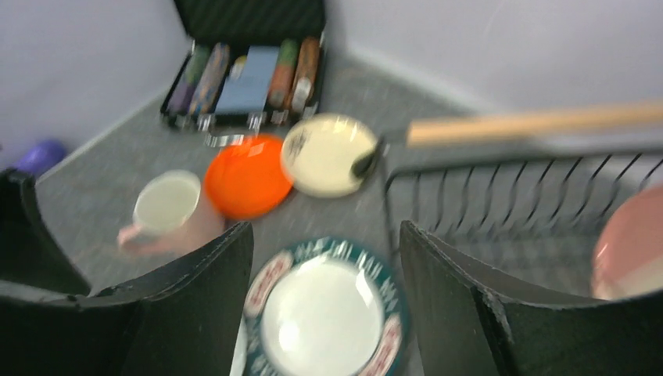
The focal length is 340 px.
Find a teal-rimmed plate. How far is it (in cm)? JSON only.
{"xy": [325, 311], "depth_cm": 41.6}
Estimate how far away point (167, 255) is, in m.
0.49
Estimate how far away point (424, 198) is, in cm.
49.2
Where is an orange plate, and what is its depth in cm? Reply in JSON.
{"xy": [247, 184], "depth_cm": 53.7}
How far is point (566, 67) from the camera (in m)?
0.45
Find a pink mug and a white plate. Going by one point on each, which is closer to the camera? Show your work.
Pink mug: pixel (162, 213), depth ≈ 44.4 cm
White plate: pixel (330, 140), depth ≈ 55.9 cm
Depths: 44.4 < 55.9
Closer to the camera: pink mug
